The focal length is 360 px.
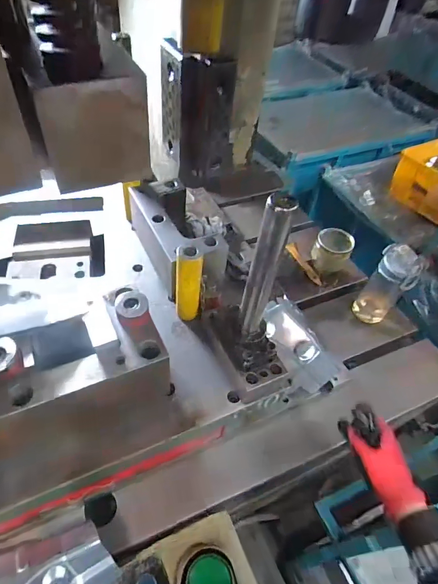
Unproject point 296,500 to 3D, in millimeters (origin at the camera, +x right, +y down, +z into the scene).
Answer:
(265, 730, 1233)

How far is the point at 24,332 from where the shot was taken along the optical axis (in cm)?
41.7

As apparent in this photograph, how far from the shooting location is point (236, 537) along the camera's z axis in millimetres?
528

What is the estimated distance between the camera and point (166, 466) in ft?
1.77

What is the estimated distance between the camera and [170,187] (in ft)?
2.31

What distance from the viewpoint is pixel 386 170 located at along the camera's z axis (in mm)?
2110

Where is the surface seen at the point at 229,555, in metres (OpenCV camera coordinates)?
(0.014, 0.394, 0.511)

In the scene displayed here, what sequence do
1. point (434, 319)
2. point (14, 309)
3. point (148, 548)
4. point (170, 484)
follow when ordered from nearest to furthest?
point (14, 309), point (148, 548), point (170, 484), point (434, 319)

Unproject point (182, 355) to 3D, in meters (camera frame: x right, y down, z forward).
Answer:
(-0.063, 0.108, 0.589)

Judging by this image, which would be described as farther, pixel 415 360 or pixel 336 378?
pixel 415 360

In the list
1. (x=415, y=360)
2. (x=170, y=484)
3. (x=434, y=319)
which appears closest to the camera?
(x=170, y=484)

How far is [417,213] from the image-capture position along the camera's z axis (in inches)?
75.82

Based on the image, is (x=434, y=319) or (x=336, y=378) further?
(x=434, y=319)

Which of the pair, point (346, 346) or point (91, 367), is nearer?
point (91, 367)

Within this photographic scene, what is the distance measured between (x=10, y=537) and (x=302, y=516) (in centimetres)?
106.2

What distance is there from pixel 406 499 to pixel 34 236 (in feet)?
2.76

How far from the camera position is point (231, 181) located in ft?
3.92

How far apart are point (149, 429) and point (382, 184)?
6.747 feet

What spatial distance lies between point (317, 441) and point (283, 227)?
51.2cm

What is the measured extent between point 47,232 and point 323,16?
73.2cm

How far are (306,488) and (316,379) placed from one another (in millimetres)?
784

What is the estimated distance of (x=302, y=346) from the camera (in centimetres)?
68.2

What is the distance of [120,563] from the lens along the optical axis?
19.23 inches
